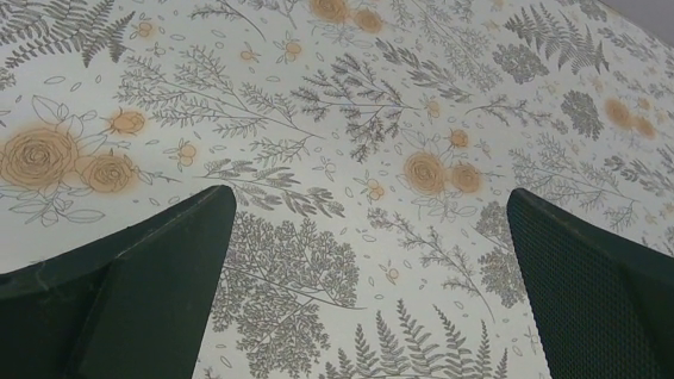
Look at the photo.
**Question:** Is the floral cloth at (270,25) within a radius of 10 cm around the gripper fingertips? Answer yes or no.
**Answer:** No

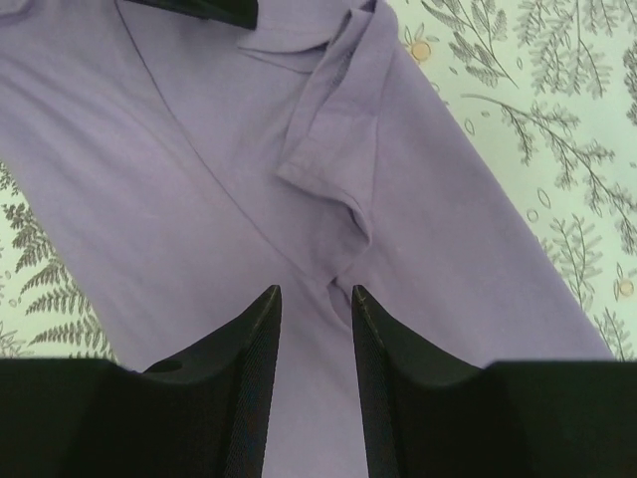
**Question:** Is the cloth at (200,163) within a radius of 8 cm around the gripper fingertips? Answer yes or no.
**Answer:** No

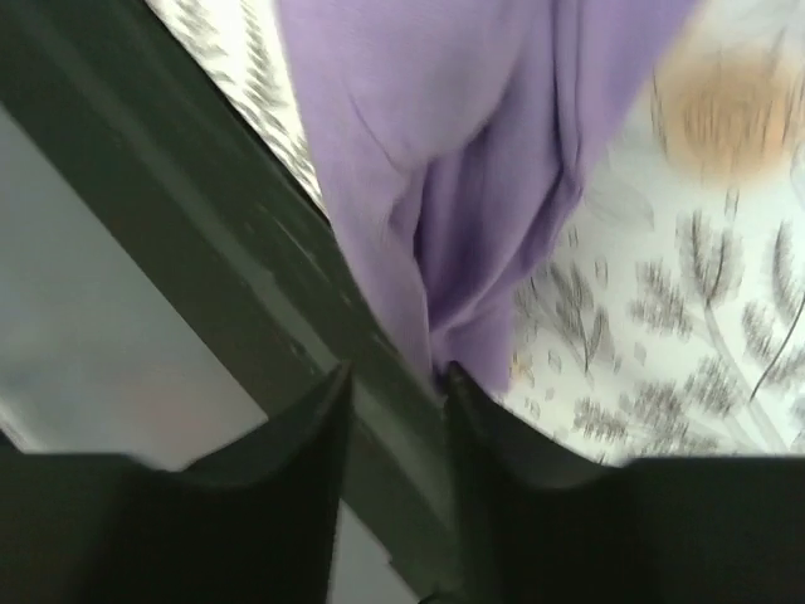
**Question:** Is the sleeve at (398,78) within a radius of 21 cm around the gripper fingertips? Answer yes or no.
**Answer:** Yes

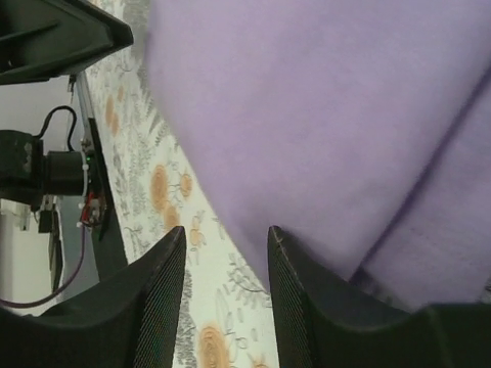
**Question:** Is the floral cloth at (225,367) within a radius of 8 cm around the gripper fingertips? Answer yes or no.
**Answer:** No

